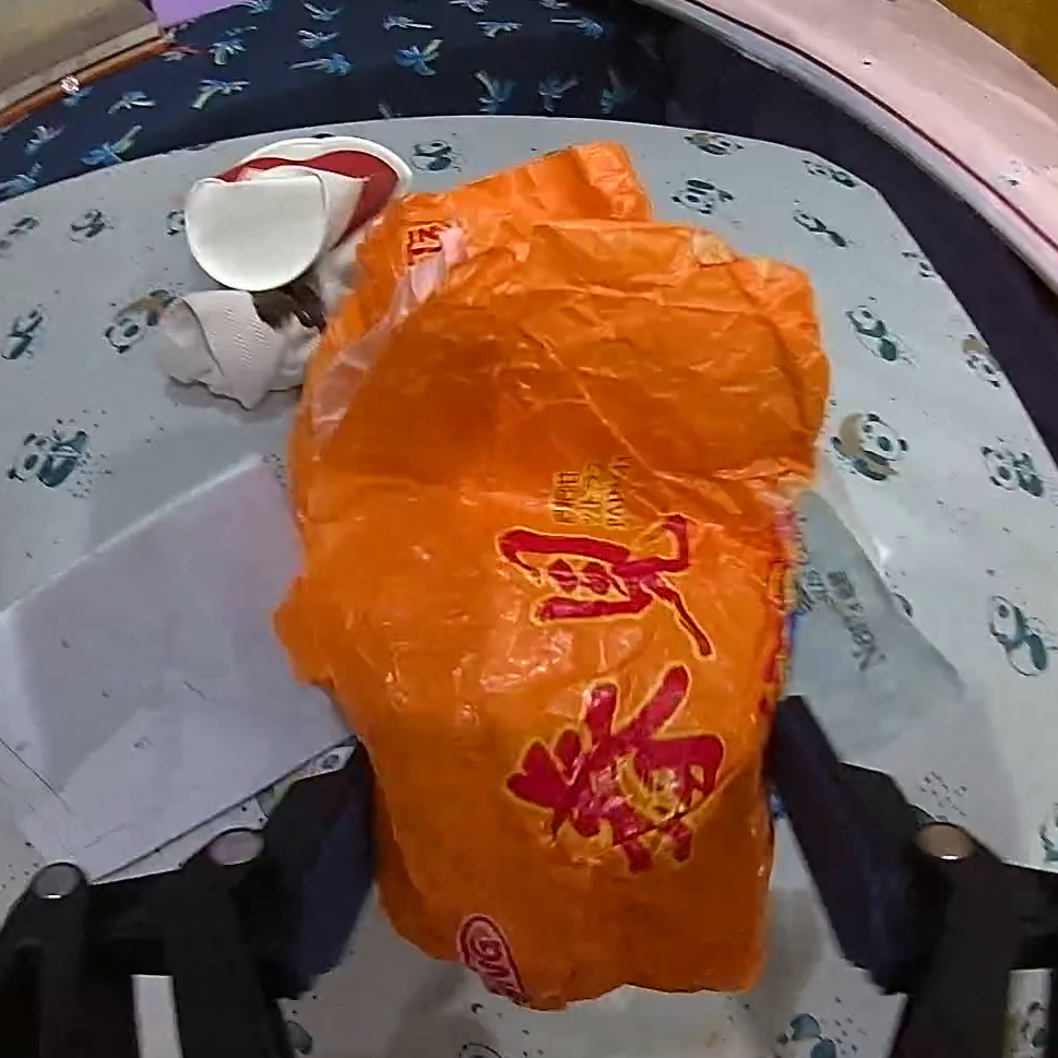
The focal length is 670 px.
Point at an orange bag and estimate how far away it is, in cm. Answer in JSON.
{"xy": [562, 525], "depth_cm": 10.9}
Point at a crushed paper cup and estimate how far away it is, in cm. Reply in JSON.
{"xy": [268, 225], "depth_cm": 17.5}
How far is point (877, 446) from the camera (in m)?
0.240
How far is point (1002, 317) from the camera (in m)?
0.491
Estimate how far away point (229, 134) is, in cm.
38.6
